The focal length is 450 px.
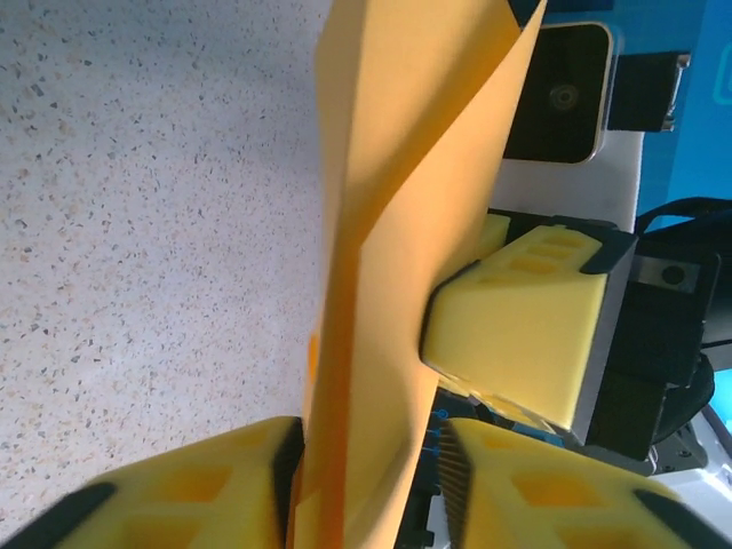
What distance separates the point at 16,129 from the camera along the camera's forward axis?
16.5 cm

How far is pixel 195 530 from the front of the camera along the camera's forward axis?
0.06 m

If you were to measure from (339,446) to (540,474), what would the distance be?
0.03 m

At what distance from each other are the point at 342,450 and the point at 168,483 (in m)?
0.03

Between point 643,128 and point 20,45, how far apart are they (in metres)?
0.22

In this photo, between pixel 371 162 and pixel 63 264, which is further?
pixel 63 264

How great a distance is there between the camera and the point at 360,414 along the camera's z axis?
0.240 feet

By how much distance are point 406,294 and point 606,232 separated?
0.242 ft

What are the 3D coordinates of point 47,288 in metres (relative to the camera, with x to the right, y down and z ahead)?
(-0.133, 0.006, 0.184)

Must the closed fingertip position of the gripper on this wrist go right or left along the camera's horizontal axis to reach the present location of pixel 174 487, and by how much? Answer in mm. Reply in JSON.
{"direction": "left", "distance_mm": 31}

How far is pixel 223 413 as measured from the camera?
0.33 meters

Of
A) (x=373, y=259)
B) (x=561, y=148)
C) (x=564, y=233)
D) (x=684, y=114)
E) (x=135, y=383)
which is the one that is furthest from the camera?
(x=684, y=114)

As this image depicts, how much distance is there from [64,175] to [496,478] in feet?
0.66

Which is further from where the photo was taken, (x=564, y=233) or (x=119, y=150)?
(x=119, y=150)

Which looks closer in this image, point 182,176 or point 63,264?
point 63,264

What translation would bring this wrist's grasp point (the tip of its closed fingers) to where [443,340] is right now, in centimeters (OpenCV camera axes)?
(1.4, -2.1, -0.6)

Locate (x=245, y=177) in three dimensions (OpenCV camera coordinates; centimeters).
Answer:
(-8.7, -6.9, 32.0)

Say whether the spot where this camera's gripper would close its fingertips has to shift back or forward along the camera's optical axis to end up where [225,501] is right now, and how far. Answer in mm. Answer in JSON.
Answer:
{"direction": "back", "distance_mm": 34}

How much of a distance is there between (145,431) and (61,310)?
0.309 ft

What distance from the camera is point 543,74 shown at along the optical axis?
0.14 meters

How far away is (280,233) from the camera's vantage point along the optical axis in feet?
1.26

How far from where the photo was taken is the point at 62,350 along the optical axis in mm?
193

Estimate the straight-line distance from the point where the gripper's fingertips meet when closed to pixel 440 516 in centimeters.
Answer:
39.4

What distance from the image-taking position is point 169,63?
0.774 feet

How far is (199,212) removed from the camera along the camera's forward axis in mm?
274

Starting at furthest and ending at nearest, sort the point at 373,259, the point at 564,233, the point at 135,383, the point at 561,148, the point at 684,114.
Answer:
the point at 684,114 → the point at 135,383 → the point at 561,148 → the point at 564,233 → the point at 373,259

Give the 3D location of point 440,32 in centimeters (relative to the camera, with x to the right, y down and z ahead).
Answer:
(1.3, -4.1, 7.4)
